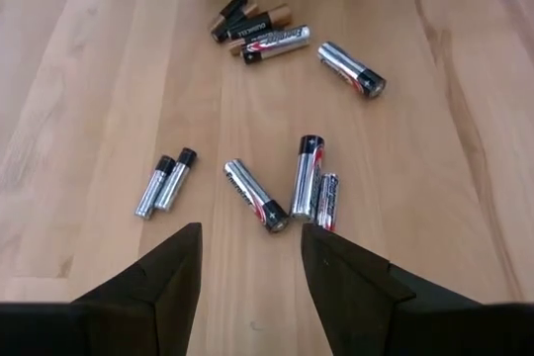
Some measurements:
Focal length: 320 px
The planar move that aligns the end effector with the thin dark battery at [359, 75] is 7 cm to the right and 5 cm up.
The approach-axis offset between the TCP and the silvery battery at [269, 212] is 6 cm.
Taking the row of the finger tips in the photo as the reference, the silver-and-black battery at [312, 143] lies above it.
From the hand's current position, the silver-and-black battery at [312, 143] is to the right.
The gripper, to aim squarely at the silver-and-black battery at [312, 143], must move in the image up.
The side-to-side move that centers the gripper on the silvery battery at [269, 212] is 1 cm to the right.
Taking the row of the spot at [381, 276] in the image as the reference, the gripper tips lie above it.
